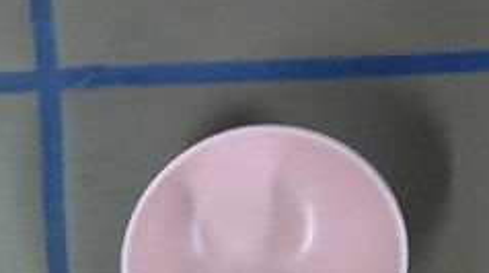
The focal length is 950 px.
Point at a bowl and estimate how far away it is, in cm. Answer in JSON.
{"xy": [264, 261], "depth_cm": 45.3}
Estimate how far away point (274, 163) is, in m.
0.441
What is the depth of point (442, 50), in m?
0.431
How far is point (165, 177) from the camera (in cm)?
40.3
